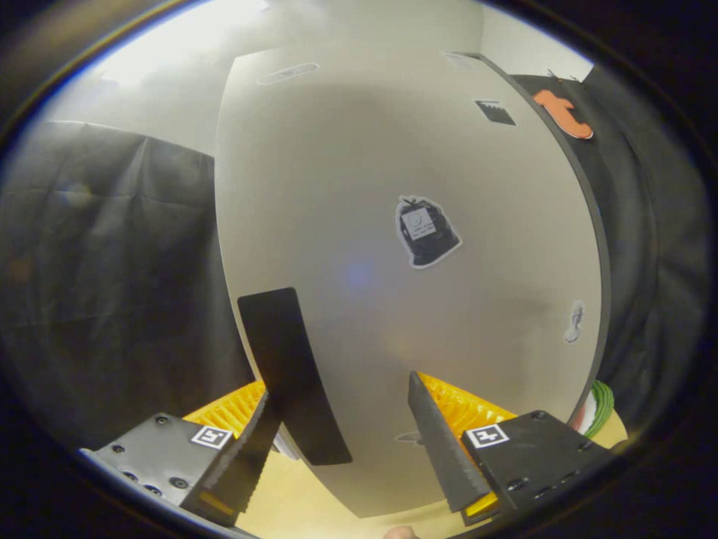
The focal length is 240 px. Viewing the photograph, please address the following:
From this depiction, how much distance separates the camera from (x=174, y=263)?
61.7 centimetres

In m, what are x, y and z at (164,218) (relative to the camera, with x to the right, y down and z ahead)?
(-0.615, -0.196, 0.580)

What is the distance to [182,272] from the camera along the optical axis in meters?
0.648

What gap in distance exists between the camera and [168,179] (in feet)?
1.918

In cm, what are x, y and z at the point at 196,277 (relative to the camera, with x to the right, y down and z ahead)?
(-55.2, 2.5, 70.2)

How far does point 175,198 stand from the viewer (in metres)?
0.627

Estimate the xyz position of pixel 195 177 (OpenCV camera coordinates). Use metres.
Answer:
(-0.619, -0.414, 0.720)

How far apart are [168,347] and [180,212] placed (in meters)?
0.507

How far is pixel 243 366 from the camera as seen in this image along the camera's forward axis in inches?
30.09

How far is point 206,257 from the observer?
758 millimetres

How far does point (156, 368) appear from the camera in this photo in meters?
0.466

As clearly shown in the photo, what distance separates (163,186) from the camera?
564 mm

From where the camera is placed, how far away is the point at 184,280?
2.126 feet
